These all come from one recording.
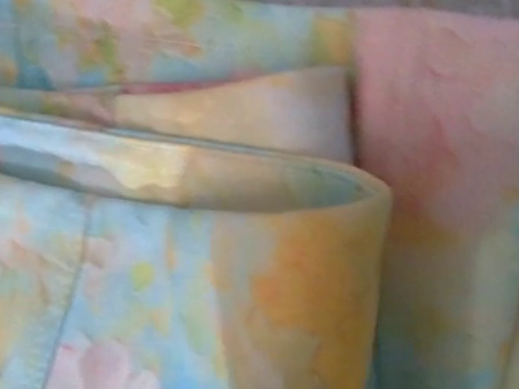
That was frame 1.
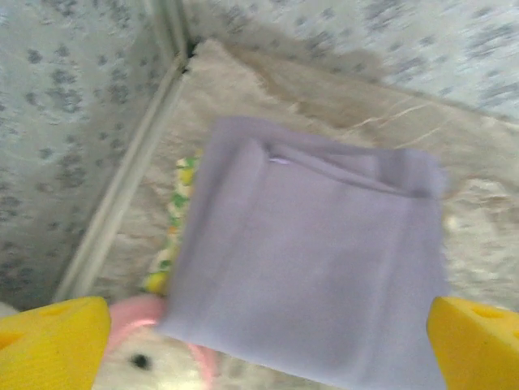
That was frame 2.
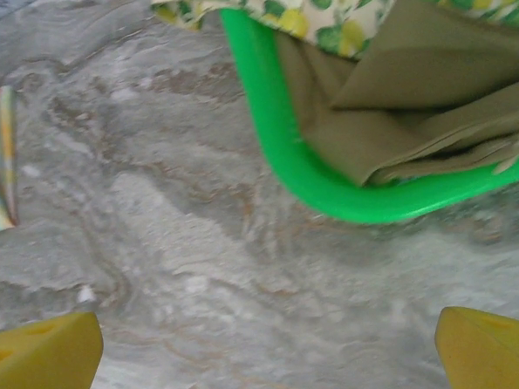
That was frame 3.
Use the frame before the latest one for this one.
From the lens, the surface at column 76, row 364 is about 79 millimetres away.
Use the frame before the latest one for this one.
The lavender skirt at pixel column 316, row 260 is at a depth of 271 millimetres.
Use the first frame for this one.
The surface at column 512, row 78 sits 95 millimetres from the camera.
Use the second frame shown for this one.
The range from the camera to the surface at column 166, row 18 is 410 millimetres.
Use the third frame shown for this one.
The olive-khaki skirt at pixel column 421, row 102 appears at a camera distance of 203 millimetres.
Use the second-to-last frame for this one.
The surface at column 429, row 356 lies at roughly 254 millimetres from the camera.
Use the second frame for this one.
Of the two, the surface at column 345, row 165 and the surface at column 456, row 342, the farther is the surface at column 345, row 165.
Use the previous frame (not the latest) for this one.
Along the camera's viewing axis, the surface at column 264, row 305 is 243 millimetres out.
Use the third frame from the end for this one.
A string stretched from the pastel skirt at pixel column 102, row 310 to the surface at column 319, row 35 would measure 78 millimetres.
